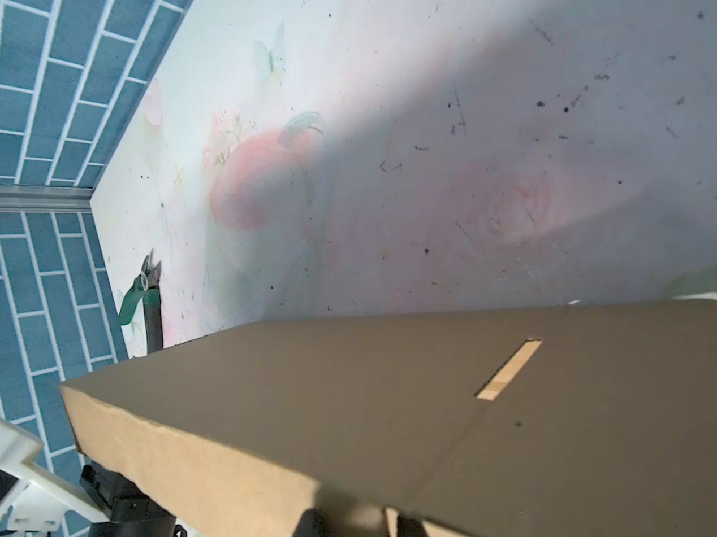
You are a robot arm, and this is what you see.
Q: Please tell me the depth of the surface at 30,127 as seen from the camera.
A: Approximately 21.6 inches
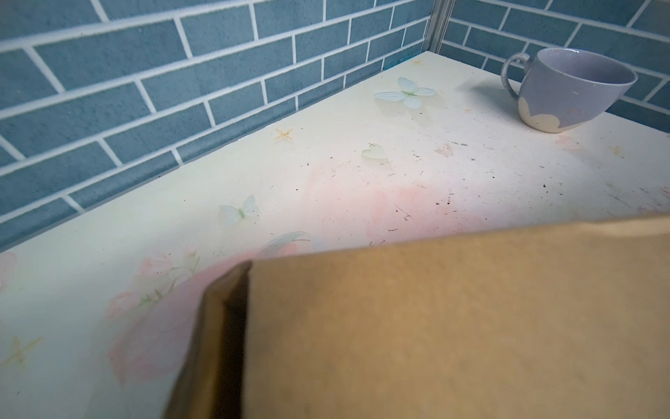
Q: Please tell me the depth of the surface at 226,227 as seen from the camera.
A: Approximately 10.0 inches
